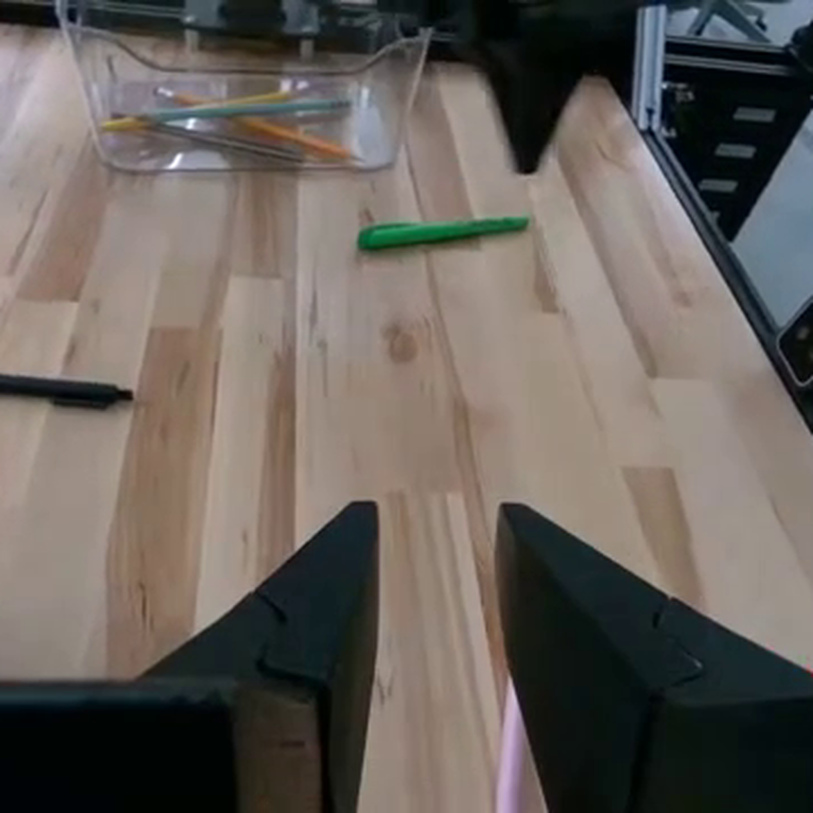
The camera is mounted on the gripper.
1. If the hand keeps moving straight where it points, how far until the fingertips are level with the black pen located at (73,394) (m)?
0.280 metres
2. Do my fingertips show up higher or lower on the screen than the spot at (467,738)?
higher
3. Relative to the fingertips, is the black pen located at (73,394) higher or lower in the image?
higher
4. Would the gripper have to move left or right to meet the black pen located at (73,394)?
left
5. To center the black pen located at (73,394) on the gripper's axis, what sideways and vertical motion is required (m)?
left by 0.180 metres / down by 0.071 metres
